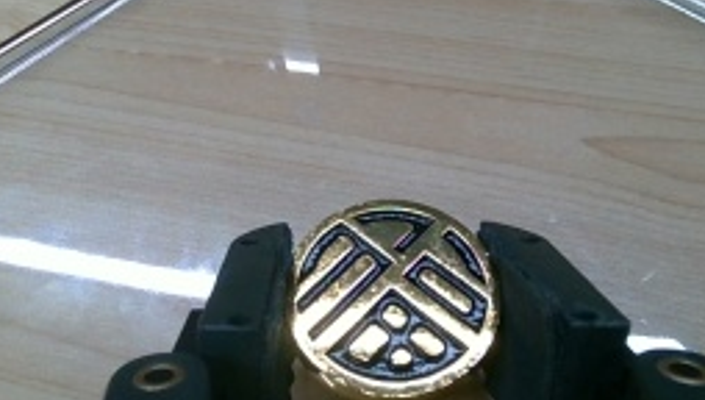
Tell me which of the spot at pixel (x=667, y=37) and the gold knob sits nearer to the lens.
the gold knob
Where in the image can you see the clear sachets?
not in the image
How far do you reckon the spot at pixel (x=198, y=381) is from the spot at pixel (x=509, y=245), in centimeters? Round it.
about 5 centimeters
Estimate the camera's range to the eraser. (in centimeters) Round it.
not found
